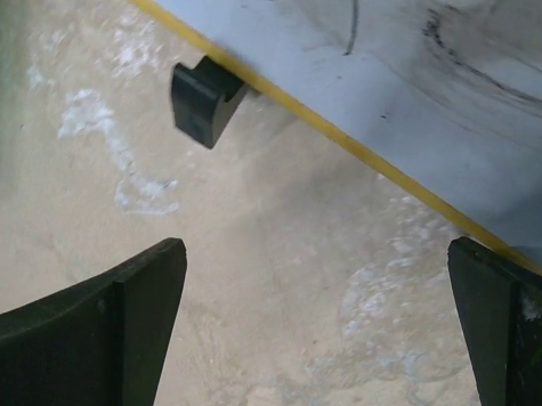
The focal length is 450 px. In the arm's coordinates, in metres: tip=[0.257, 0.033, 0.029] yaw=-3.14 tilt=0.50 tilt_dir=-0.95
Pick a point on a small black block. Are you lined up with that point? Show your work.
Small black block: pixel (204, 100)
Going straight down, the gripper lands at: (334, 217)
Offset right in the picture: about -0.033 m
Offset up in the picture: about 0.048 m
Picture right, in the arm's axes = (cos(yaw), sin(yaw)) = (cos(-3.14), sin(-3.14)) = (-1.000, -0.002)
Picture up, in the arm's axes = (-sin(yaw), cos(yaw)) = (0.002, -1.000)
Move = offset right * picture right + offset up * picture up = -0.033 * (-1.000, -0.002) + 0.048 * (0.002, -1.000) = (0.033, -0.048) m
New position = tip + move = (0.257, 0.033) + (0.033, -0.048) = (0.290, -0.015) m
Length of the move = sqrt(0.033^2 + (-0.048)^2) = 0.058 m
Lined up (within 0.02 m)? 0.058 >= 0.02, so no
